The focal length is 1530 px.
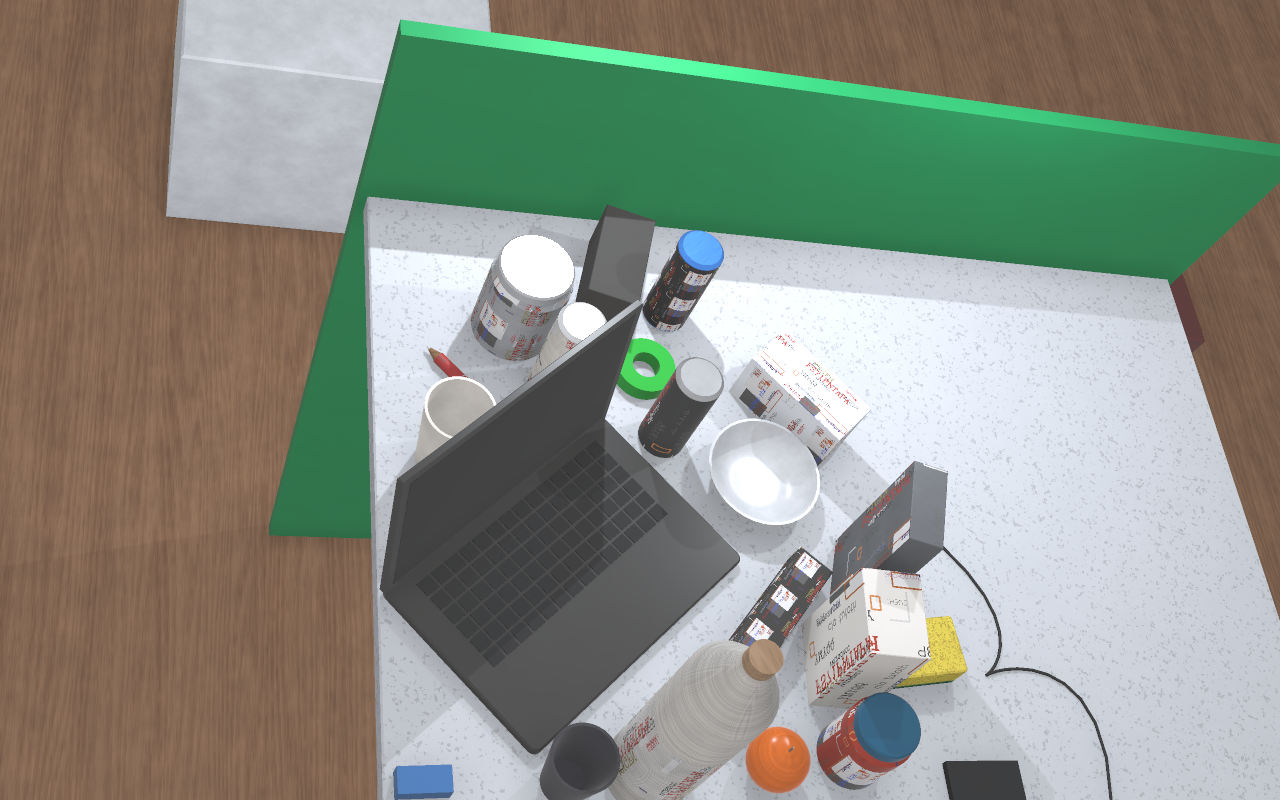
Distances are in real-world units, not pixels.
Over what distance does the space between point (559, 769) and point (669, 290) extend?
1.776 ft

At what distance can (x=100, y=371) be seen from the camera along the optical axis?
8.242 ft

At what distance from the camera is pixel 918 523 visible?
4.895 feet

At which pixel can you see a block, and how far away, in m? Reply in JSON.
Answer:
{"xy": [423, 782], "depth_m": 1.392}

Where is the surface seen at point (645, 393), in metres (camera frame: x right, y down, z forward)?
(0.006, -0.007, 1.689)

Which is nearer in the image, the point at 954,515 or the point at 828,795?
the point at 828,795

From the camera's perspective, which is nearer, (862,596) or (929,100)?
(862,596)

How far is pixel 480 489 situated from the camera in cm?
149.2

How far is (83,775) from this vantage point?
7.195 ft

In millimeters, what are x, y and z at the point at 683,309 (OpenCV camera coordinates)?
(49, -102, 1716)

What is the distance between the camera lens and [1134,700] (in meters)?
1.706

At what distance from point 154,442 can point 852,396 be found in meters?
1.289

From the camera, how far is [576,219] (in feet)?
5.902

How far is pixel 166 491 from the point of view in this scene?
2.445 metres

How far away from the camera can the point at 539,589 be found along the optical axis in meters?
1.532

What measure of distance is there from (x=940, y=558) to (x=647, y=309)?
17.09 inches

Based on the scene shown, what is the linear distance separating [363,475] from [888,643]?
1.081 meters

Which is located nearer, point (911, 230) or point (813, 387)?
point (813, 387)
